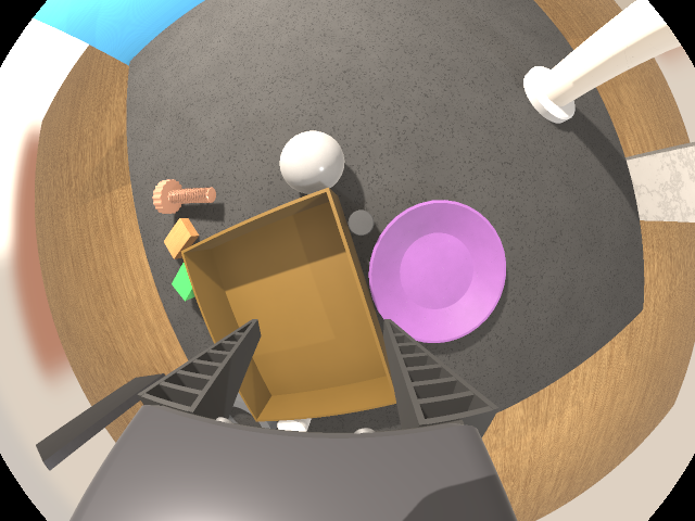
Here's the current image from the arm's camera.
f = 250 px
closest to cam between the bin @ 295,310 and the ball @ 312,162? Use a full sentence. Looking at the bin @ 295,310 and the ball @ 312,162, the camera sits closer to the ball.
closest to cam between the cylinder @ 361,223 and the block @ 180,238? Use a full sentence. Looking at the cylinder @ 361,223 and the block @ 180,238, the camera sits closer to the cylinder.
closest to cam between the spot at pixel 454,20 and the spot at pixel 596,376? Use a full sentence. Looking at the spot at pixel 454,20 and the spot at pixel 596,376, the camera sits closer to the spot at pixel 454,20.
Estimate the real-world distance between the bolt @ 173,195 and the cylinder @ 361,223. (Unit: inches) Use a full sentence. The actual distance between the bolt @ 173,195 and the cylinder @ 361,223 is close to 9.8 in.
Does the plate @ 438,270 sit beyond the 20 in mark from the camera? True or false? false
